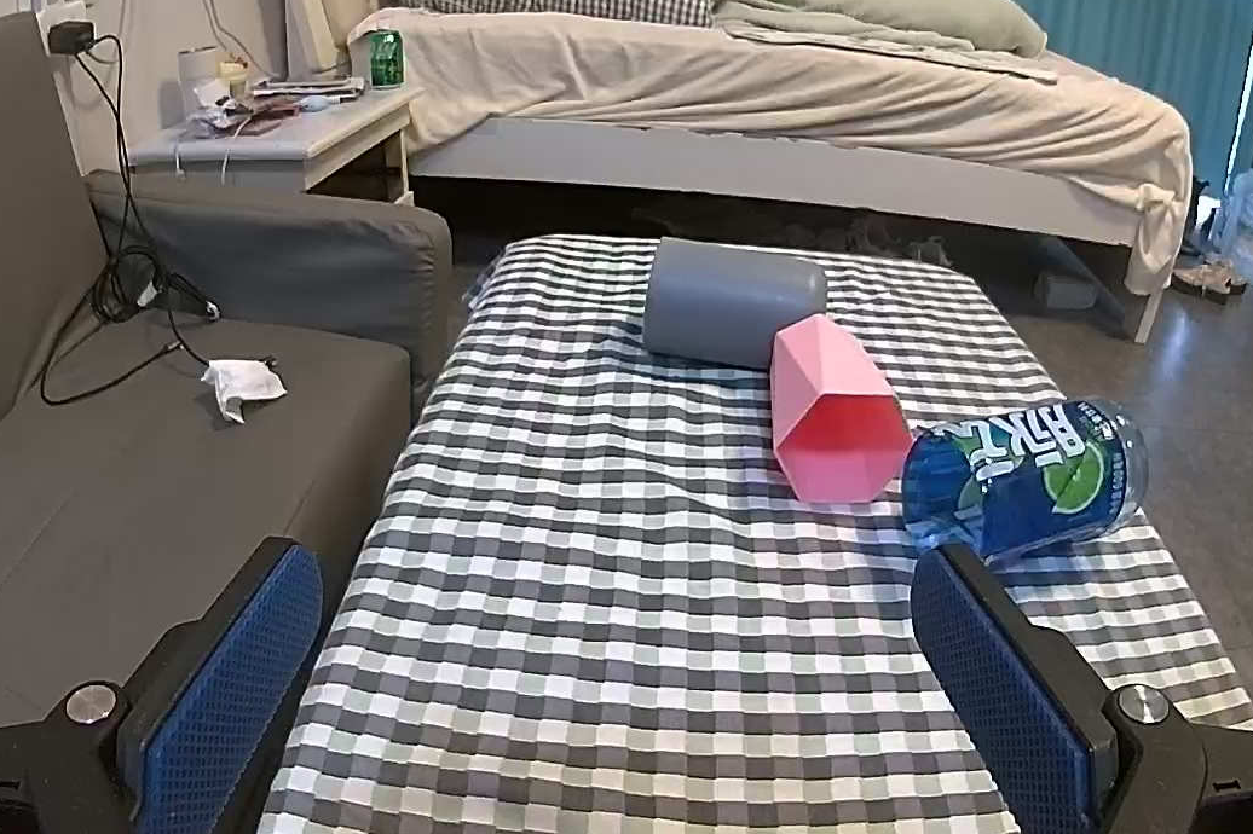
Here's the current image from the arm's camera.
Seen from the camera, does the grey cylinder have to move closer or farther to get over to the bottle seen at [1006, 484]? closer
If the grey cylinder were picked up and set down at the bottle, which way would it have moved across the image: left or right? right
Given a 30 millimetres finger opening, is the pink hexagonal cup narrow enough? No
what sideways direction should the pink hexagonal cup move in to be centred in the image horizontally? left
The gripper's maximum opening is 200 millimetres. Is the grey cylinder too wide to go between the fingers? No
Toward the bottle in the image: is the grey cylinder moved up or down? down
